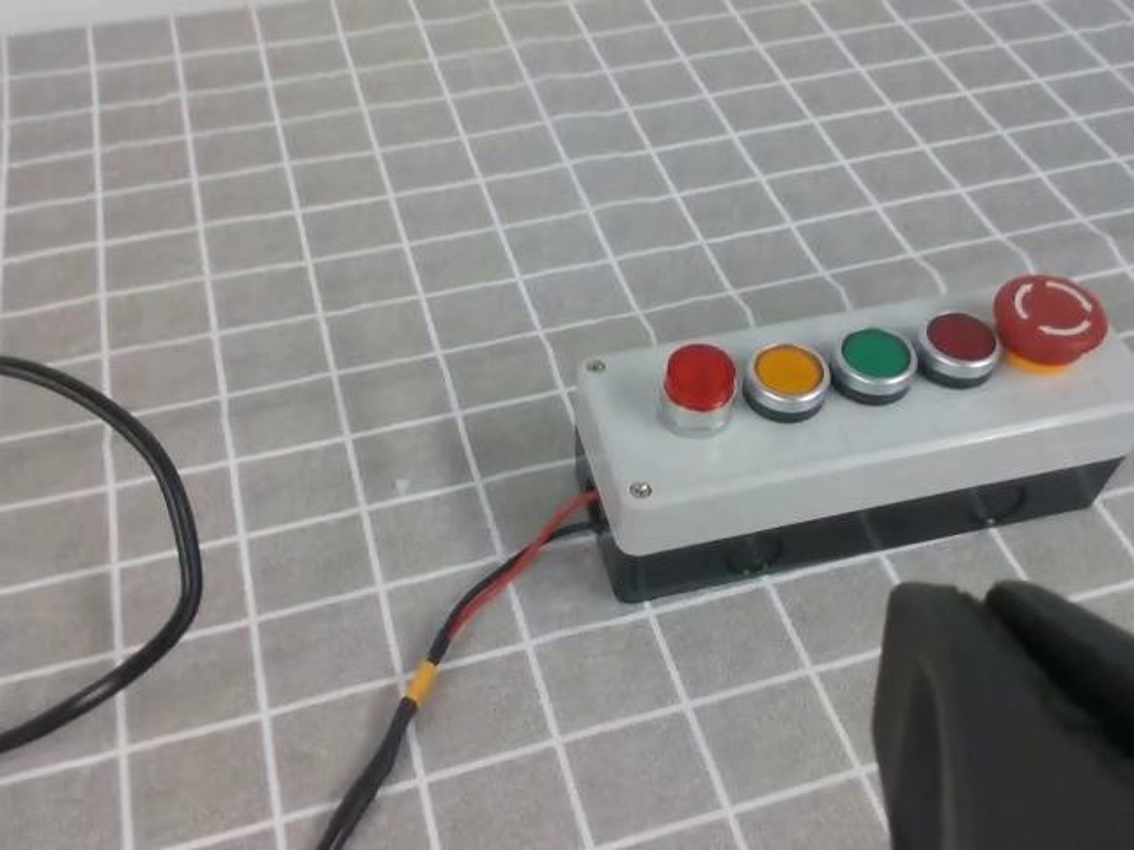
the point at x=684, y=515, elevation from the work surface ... 2.2 in
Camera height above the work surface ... 14.0 in
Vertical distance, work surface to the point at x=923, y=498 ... 1.2 in
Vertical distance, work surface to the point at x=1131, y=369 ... 2.5 in
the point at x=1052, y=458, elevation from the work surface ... 1.7 in
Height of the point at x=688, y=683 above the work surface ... 0.0 in
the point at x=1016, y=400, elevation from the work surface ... 2.5 in
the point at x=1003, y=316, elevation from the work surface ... 3.1 in
